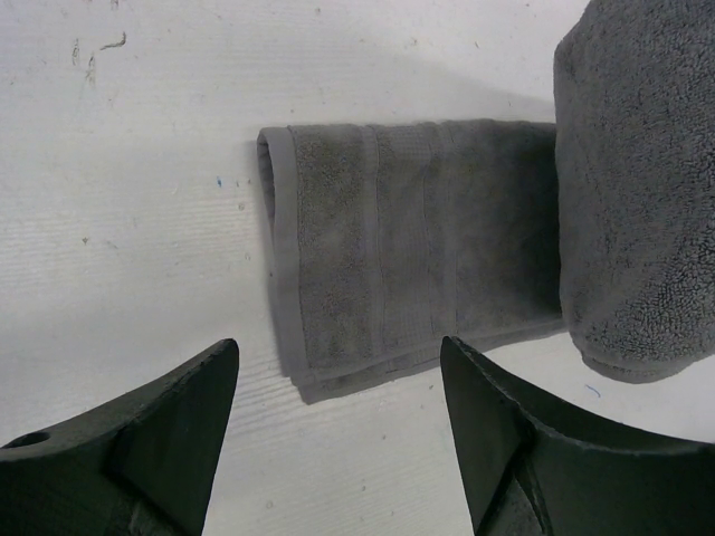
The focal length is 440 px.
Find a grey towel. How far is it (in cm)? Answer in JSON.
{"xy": [416, 233], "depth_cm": 30.6}
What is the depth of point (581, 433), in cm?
6.9
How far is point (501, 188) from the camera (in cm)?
33.4
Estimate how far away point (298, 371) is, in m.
0.276
